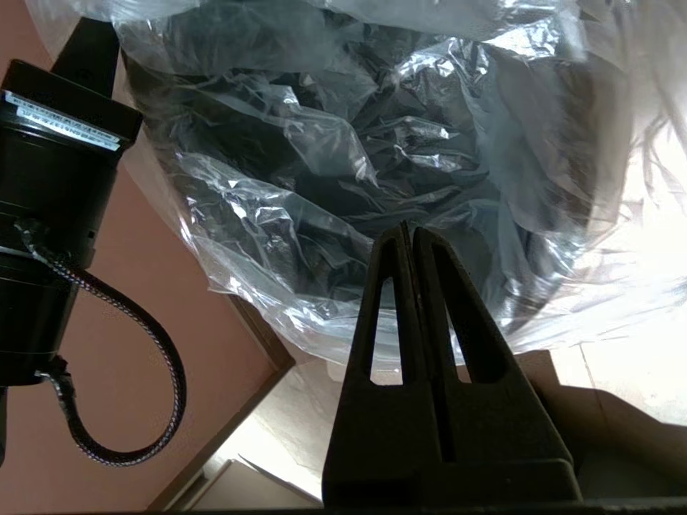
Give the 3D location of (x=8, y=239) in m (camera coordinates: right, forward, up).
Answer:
(-0.151, 0.219, 0.008)

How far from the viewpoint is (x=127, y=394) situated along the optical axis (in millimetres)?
777

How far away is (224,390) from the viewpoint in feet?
2.92

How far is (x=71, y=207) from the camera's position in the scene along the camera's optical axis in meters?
0.23

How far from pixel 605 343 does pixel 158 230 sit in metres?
0.71

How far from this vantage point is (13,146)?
0.22 metres

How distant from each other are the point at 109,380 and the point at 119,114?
65.1 cm

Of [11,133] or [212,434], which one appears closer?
[11,133]

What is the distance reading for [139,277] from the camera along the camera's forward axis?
0.81m

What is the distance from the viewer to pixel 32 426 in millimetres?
689

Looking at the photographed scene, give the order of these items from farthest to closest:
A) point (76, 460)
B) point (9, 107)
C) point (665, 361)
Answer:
point (76, 460) > point (665, 361) > point (9, 107)

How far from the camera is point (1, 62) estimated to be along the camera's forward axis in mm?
704

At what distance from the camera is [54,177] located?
0.23m

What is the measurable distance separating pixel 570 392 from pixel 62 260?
575mm

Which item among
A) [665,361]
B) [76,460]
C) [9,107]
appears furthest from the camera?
[76,460]

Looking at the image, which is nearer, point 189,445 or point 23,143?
point 23,143

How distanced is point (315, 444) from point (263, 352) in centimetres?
33.8

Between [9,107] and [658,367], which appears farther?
[658,367]

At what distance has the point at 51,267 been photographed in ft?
0.74

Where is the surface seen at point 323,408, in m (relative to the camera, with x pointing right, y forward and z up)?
(-0.043, 1.024, -0.332)

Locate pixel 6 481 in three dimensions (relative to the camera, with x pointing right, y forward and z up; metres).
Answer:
(-0.460, 0.663, -0.307)

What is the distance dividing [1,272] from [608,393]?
593mm
